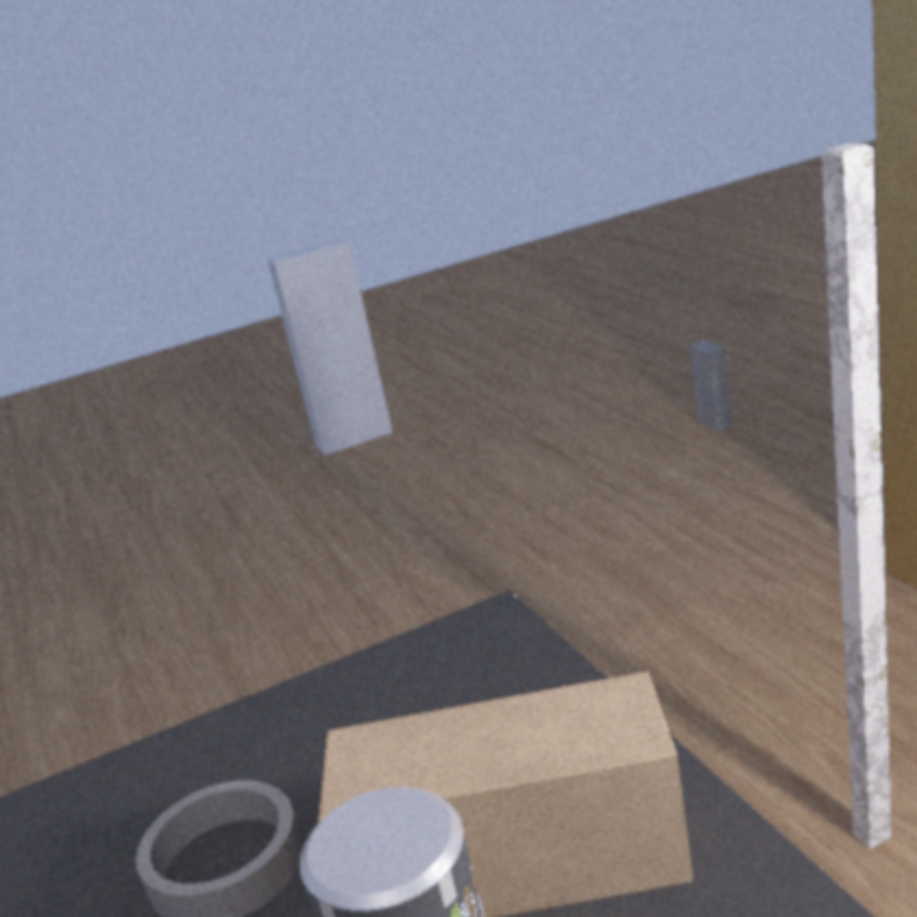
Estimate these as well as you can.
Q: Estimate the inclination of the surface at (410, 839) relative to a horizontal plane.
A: around 0°
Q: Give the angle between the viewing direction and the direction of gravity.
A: around 67°
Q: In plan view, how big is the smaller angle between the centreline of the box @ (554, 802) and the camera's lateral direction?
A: around 3°
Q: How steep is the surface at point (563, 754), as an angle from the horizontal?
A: around 0°
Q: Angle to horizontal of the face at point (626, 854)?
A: around 90°
